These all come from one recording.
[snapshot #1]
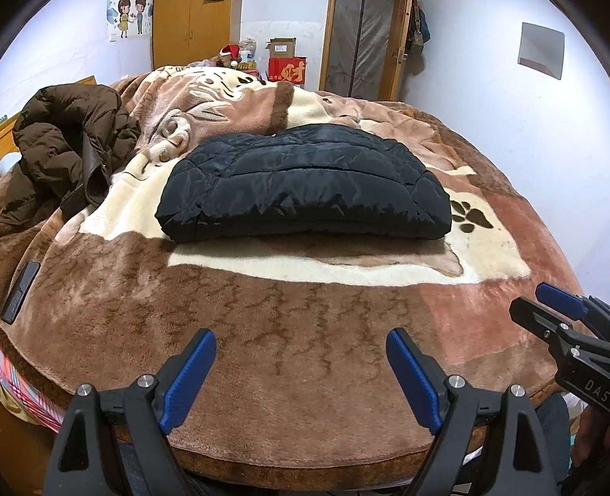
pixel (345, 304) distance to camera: 31 centimeters
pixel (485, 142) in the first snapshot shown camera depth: 124 centimeters
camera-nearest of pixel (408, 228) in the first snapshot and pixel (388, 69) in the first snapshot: Pixel (408, 228) in the first snapshot
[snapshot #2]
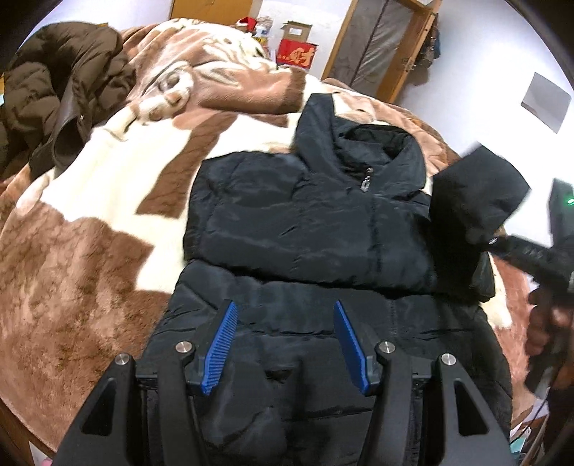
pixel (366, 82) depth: 222 centimeters
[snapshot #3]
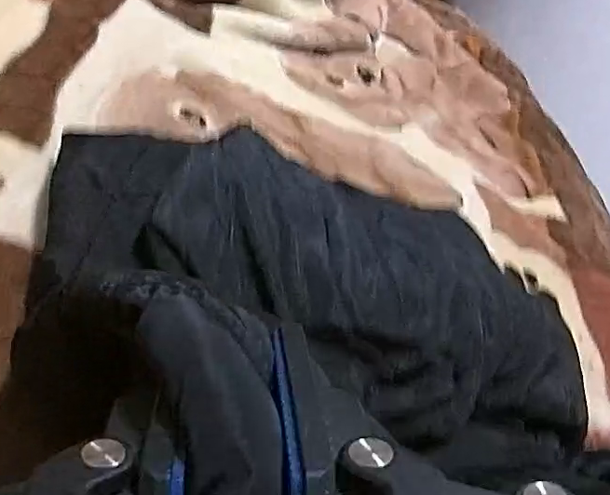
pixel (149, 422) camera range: 9 centimeters
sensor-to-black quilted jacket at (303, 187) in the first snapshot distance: 33 centimeters
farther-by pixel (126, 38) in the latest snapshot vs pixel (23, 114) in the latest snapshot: 15 centimeters
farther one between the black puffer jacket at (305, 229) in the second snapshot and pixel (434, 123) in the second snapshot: Pixel (434, 123) in the second snapshot
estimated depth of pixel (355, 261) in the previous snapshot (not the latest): 22 centimeters
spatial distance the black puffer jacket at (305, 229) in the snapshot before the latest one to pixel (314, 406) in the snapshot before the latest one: 17 centimeters
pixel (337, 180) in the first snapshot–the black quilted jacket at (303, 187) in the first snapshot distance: 5 centimeters
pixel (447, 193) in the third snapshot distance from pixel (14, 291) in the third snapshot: 56 centimeters
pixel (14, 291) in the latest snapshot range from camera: 32 centimeters
